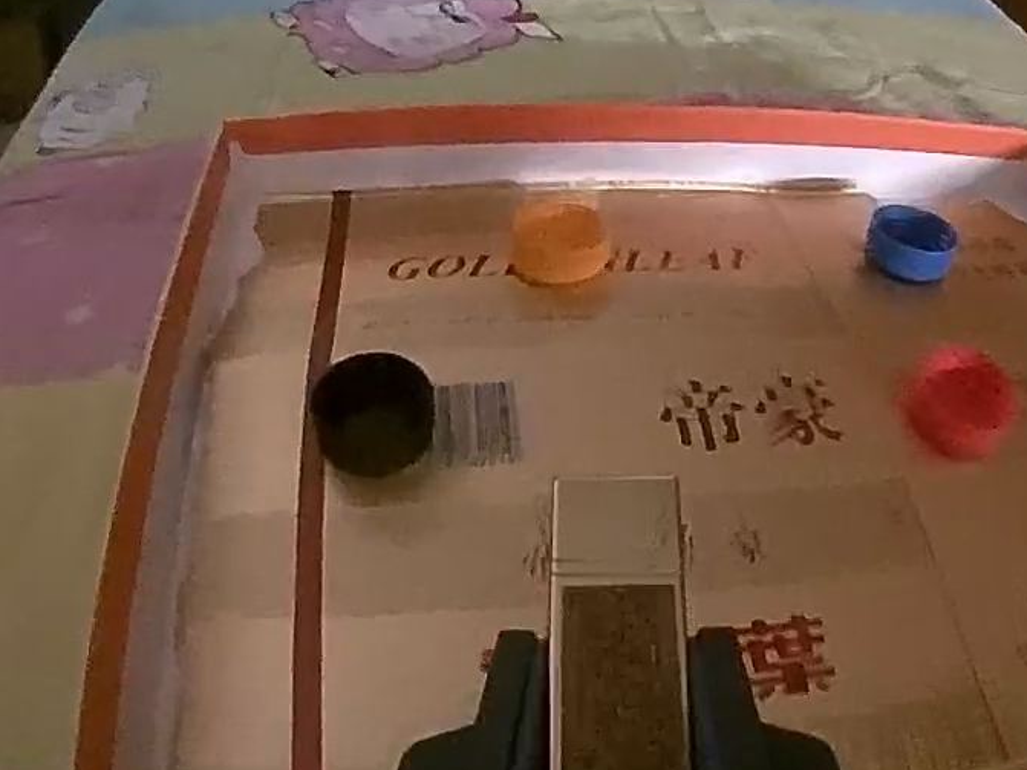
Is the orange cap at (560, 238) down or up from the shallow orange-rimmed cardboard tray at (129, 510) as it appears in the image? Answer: up
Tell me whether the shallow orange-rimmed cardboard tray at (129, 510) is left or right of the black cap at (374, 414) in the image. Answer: left
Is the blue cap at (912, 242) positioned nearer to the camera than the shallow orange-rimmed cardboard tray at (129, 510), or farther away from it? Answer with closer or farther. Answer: farther
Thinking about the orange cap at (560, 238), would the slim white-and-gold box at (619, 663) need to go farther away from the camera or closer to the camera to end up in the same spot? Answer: farther
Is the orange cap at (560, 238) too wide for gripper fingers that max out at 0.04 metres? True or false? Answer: false
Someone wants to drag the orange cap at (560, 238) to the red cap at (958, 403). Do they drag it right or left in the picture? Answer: right
